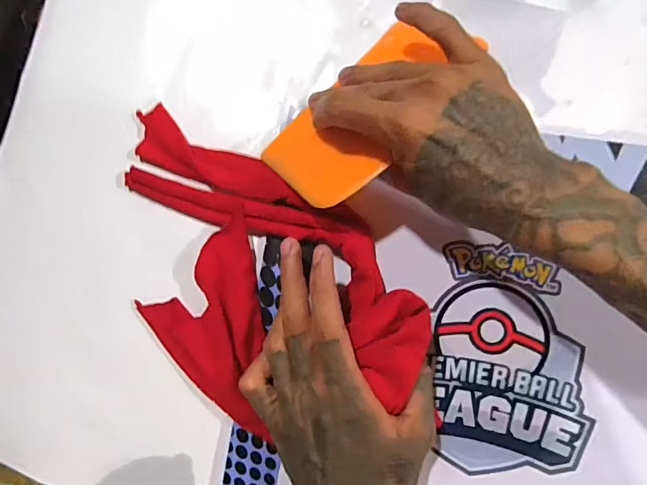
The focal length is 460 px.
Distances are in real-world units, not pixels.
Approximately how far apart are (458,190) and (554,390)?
159mm

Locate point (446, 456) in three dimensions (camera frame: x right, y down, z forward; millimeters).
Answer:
(83, 145, 316)

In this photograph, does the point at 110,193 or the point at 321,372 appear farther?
the point at 110,193

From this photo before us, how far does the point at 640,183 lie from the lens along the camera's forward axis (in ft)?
1.046

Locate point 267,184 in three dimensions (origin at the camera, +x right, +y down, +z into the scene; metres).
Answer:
(-0.041, -0.042, 0.331)

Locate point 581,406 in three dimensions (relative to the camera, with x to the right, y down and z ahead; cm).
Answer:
(16.7, 10.7, 31.1)

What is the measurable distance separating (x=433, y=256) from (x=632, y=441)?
0.556 ft

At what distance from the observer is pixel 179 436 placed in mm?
334

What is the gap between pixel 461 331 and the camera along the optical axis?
318 mm

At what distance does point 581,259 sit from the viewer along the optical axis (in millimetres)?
237

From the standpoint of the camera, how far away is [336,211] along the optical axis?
322 millimetres

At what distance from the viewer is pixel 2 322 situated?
13.44 inches

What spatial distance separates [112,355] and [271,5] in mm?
294

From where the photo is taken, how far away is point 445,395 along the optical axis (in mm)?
318

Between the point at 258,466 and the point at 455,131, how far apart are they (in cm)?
25.7

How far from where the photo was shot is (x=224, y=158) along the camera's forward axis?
339mm

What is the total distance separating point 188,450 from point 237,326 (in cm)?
10.6

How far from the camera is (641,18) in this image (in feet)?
1.112

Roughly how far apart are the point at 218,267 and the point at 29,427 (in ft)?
0.651

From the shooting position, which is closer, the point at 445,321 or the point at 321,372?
the point at 321,372
